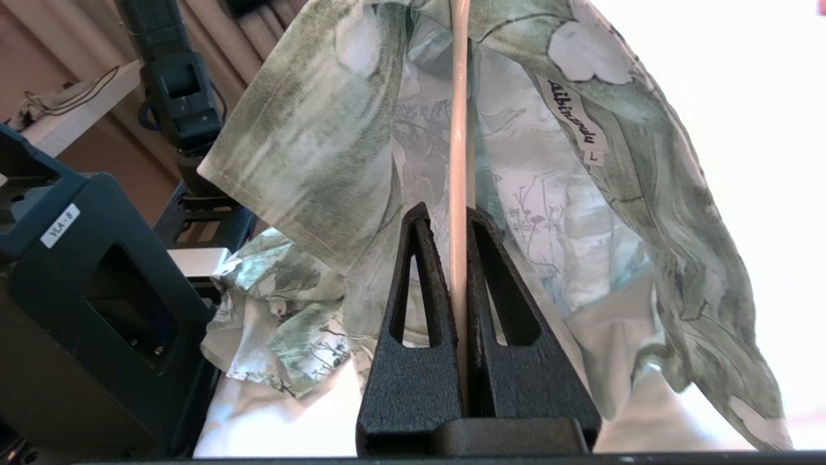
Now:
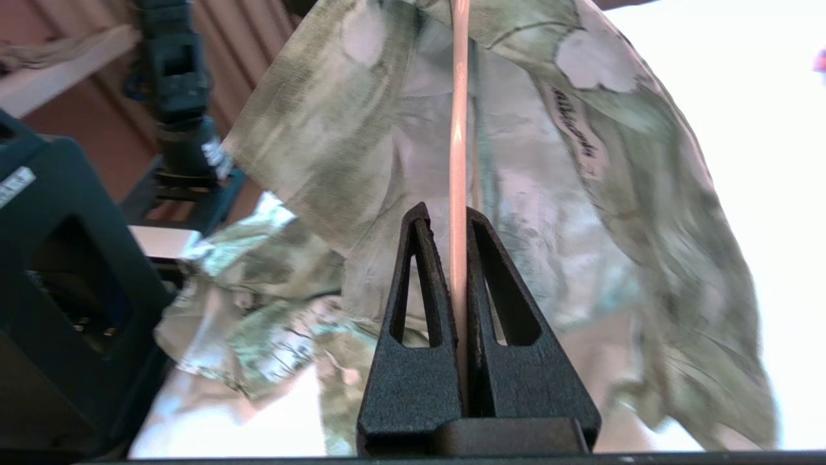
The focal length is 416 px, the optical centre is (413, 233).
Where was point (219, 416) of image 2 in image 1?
[269, 416]
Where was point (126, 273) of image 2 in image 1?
[168, 294]
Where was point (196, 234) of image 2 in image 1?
[226, 250]
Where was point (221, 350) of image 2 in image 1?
[263, 355]
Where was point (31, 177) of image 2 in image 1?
[76, 212]
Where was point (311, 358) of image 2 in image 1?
[348, 354]
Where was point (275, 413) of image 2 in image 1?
[321, 408]
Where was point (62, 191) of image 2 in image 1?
[105, 223]
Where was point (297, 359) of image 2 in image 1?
[336, 356]
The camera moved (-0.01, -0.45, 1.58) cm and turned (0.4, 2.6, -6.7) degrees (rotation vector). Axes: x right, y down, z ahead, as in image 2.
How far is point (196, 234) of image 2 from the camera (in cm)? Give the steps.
In image 1: (226, 250)
Lens distortion: small
Without the rotation = (226, 250) rotated by (-0.4, -2.6, 6.7) degrees = (202, 230)
Disparity in x = 202 - 196 = 6 px, too small to triangulate
Depth by eye ≈ 55.6 cm
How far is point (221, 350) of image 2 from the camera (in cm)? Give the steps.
In image 1: (263, 355)
Lens distortion: small
Without the rotation = (263, 355) rotated by (-0.4, -2.6, 6.7) degrees = (227, 341)
Disparity in y = 341 - 350 = -9 px, too small to triangulate
Depth by eye ≈ 38.6 cm
